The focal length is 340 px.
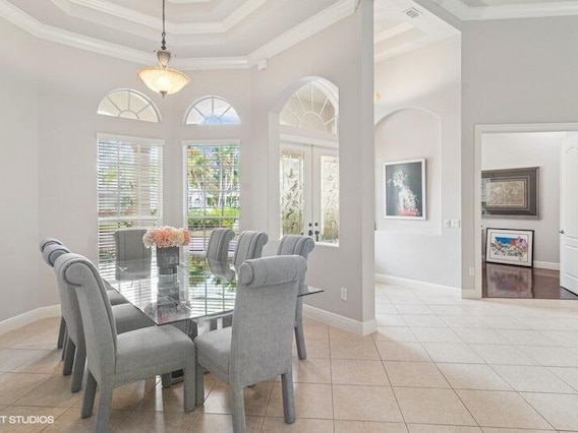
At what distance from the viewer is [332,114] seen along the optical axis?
5.49 metres

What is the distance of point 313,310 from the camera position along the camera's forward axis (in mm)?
4065

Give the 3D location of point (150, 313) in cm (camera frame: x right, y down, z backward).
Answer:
(-81, 57, -202)

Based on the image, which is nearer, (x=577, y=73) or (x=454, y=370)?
(x=454, y=370)

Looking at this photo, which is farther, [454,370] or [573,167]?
[573,167]

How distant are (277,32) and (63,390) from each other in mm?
4212

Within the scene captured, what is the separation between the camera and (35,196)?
399cm

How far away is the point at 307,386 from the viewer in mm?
2511

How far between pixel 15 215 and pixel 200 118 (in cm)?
257

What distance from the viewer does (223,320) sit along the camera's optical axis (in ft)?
9.21

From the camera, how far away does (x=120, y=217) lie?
4.61 metres

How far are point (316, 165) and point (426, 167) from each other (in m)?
1.71

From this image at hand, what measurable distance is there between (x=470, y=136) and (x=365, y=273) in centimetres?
270

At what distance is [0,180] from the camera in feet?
11.9

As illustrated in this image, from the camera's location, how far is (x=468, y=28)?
467cm

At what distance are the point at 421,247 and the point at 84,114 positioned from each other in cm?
504

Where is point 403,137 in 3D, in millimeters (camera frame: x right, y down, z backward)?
(1883, -1296, -5633)

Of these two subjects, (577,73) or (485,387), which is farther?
(577,73)

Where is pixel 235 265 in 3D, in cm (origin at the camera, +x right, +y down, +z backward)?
(-53, 49, -344)

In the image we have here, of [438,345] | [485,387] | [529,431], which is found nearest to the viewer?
[529,431]

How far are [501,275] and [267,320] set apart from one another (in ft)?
19.4

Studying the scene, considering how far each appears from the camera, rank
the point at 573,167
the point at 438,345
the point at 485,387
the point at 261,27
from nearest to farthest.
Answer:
the point at 485,387
the point at 438,345
the point at 261,27
the point at 573,167

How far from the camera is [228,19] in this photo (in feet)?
13.9
